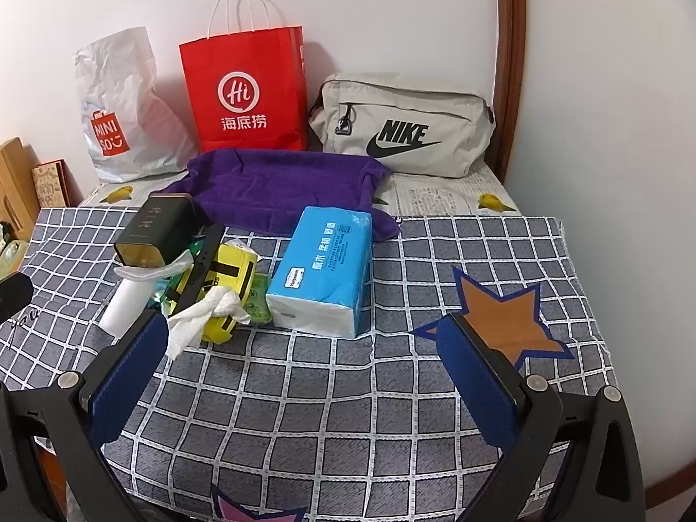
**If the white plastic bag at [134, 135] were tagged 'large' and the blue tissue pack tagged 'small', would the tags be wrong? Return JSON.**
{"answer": "no"}

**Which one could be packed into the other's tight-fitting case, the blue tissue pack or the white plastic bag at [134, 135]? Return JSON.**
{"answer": "the blue tissue pack"}

